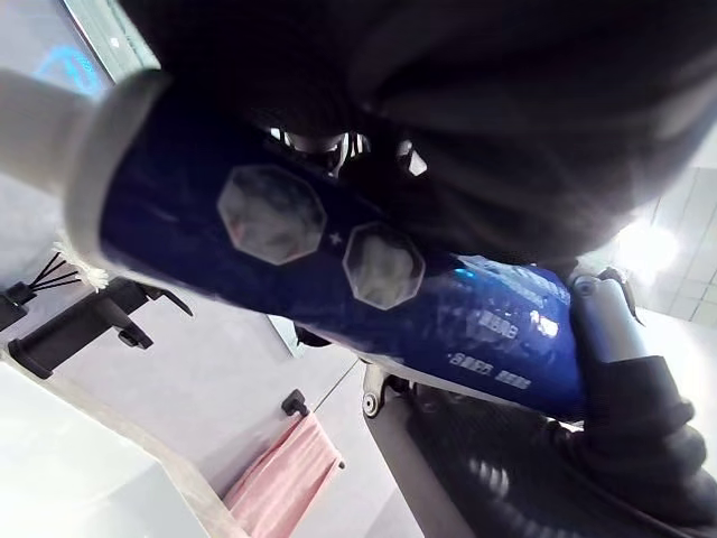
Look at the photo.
Find out if the surface at <54, 74> is farther than 20 cm from the camera
Answer yes or no.

yes

How far from the camera would you say the surface at <501, 409> is? Answer in cm.

about 10.6 cm

Tell me which of the surface at <9, 233> and the surface at <394, 340> sits nearer to the lens.

the surface at <394, 340>

How big is the depth gap between the surface at <124, 365> and the surface at <145, 519>? Answer in cm.

about 11.8 cm

Depth estimate for the surface at <141, 491>, please. Answer in cm.

about 43.1 cm

Judging from the image, how far is the surface at <54, 74> from the surface at <141, 491>? Answer in cm.

about 50.3 cm

